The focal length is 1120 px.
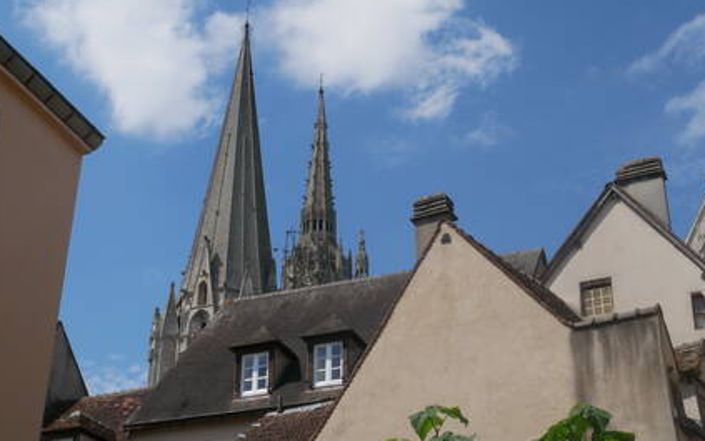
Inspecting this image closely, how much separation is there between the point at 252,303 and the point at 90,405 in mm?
4733

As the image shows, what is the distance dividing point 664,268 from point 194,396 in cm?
1050

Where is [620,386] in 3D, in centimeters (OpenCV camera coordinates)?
(344, 214, 1430)

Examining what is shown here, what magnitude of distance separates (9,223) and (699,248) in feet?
239

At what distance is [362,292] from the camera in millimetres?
27113

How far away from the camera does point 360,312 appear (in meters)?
26.2

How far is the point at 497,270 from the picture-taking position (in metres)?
16.1

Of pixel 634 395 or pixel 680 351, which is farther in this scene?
pixel 680 351

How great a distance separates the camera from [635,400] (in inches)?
557

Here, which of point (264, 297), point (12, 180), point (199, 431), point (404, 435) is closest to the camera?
point (12, 180)

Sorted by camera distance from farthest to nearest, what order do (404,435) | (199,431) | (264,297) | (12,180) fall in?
(264,297), (199,431), (404,435), (12,180)

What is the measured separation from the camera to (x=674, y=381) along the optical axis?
14.6 m

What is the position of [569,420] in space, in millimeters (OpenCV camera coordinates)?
(2062, 1904, 10611)

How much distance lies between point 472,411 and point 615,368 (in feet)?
6.76

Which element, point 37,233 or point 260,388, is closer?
point 37,233

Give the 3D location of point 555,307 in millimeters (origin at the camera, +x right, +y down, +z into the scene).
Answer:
(2826, 1206, 15529)

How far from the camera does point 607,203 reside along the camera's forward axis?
69.1ft

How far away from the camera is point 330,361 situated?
23.8 meters

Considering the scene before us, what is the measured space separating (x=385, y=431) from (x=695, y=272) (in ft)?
24.1

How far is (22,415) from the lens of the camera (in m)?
12.3

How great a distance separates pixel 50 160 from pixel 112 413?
14.3 m

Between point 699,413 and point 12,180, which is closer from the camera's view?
point 12,180

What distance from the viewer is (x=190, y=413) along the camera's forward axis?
77.9 feet
